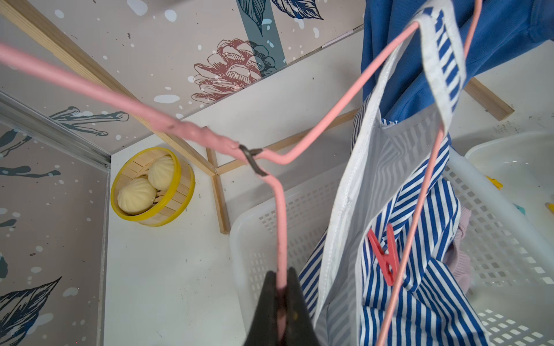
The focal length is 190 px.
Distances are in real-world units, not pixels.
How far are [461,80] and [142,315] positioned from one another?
54.8cm

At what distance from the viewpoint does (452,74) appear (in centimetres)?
12.1

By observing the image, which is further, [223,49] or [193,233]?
[223,49]

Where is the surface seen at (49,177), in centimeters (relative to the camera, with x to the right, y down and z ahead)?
(-53.5, 1.9, 45.8)

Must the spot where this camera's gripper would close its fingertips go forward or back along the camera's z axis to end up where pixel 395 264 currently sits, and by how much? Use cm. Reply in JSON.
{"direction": "forward", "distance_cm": 13.7}

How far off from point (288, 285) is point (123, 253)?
1.684 feet

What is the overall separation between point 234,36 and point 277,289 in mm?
590

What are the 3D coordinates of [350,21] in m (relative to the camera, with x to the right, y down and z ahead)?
(0.232, -0.431, 0.604)

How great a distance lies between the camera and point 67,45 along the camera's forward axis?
0.198 m

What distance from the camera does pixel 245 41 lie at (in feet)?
1.764

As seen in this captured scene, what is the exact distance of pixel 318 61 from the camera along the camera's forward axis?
562 mm

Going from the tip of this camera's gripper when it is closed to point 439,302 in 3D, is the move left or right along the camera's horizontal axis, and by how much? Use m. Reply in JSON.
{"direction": "right", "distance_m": 0.189}

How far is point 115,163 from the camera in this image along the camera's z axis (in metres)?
0.561

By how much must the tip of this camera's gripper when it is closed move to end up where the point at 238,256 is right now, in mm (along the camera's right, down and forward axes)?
(-52, 66, 180)

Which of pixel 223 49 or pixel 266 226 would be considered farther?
pixel 223 49

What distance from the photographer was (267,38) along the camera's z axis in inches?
21.74

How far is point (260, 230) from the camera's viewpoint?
12.75 inches

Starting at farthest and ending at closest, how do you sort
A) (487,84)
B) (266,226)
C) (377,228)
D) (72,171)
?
(72,171), (487,84), (266,226), (377,228)

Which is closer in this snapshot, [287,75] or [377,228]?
[377,228]

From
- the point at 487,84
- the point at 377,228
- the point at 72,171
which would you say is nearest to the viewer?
the point at 377,228

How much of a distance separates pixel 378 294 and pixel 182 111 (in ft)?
2.096

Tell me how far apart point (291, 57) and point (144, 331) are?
724mm

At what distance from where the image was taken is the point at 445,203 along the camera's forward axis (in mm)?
242

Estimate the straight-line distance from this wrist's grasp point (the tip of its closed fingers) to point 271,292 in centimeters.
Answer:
1.8

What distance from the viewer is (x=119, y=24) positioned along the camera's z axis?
1.355 feet

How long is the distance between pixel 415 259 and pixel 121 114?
0.722 m

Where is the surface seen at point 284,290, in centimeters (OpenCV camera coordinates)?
(0.3, 4.6, 7.9)
